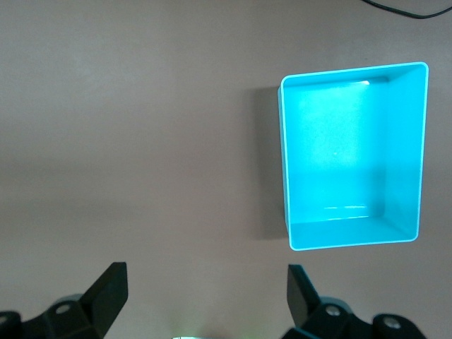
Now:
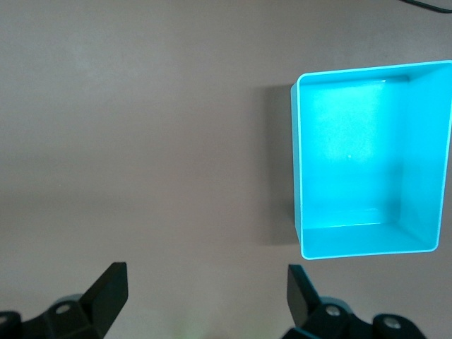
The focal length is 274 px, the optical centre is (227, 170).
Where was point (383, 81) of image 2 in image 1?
[364, 82]
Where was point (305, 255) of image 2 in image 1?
[293, 246]
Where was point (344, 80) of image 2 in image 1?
[327, 81]
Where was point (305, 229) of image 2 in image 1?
[293, 224]
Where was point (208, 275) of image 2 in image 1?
[203, 270]
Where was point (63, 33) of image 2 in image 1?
[64, 41]
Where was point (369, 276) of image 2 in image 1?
[357, 268]
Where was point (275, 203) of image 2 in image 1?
[266, 199]
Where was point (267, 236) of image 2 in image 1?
[258, 231]
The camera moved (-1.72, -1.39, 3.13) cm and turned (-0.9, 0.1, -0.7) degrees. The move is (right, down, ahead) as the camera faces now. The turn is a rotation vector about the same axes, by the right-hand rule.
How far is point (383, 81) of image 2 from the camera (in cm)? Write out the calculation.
Match in image 1: (364, 82)
Lens distortion: small
With the camera's turn undone = (364, 82) rotated by (0.9, -0.1, 0.7) degrees = (365, 79)
Parallax in x = 365 - 383 = -18 px
Pixels from centre = 365 - 227 = 138 px
Depth = (focal length * move right - pixels from centre * move ahead) / parallax = (274 * (-1.72) - 138 * 3.13) / (-18) = (-471.28 - 431.94) / (-18) = -903.22 / (-18) = 50.2 cm
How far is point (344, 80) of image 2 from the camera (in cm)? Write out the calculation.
Match in image 1: (327, 81)
Lens distortion: small
With the camera's turn undone = (327, 81) rotated by (0.9, -0.1, 0.7) degrees = (328, 78)
Parallax in x = 328 - 344 = -16 px
Pixels from centre = 328 - 227 = 101 px
Depth = (focal length * move right - pixels from centre * move ahead) / parallax = (274 * (-1.72) - 101 * 3.13) / (-16) = (-471.28 - 316.13) / (-16) = -787.41 / (-16) = 49.2 cm
